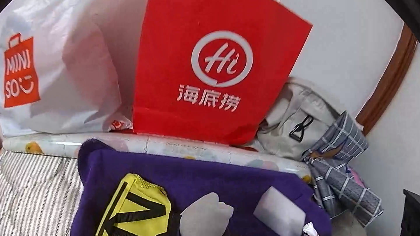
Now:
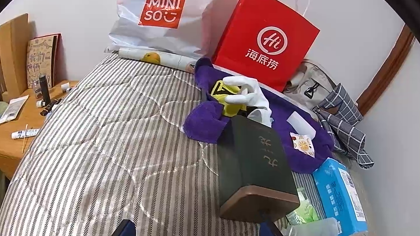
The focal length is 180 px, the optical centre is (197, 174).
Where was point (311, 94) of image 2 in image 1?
[300, 135]
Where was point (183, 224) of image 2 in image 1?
out of view
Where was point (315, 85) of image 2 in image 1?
[307, 120]
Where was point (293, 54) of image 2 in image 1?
[267, 75]
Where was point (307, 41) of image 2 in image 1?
[290, 48]
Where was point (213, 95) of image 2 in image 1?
[96, 235]
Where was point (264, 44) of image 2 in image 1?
[207, 70]
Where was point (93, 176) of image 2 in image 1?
out of view
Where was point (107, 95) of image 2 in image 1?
out of view
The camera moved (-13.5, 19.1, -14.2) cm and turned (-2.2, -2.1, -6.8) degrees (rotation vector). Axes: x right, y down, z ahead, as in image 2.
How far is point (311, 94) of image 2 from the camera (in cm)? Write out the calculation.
In image 1: (300, 135)
Lens distortion: too large to triangulate
Estimated depth ≈ 45.4 cm
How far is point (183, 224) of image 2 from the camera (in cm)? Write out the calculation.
In image 1: out of view, so can't triangulate
Estimated depth ≈ 18.7 cm
